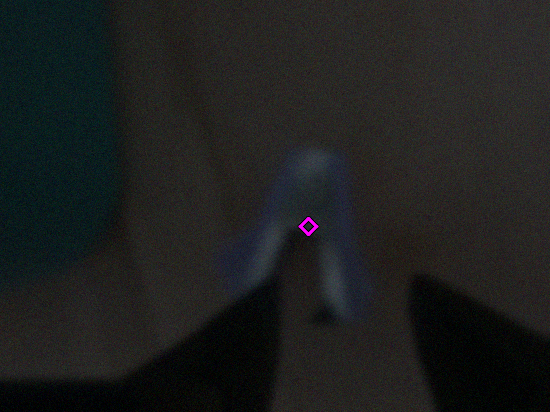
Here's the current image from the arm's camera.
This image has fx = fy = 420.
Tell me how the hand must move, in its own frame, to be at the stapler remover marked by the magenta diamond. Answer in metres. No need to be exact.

Left 0.01 metres; up 0.01 metres; forward 0.03 metres

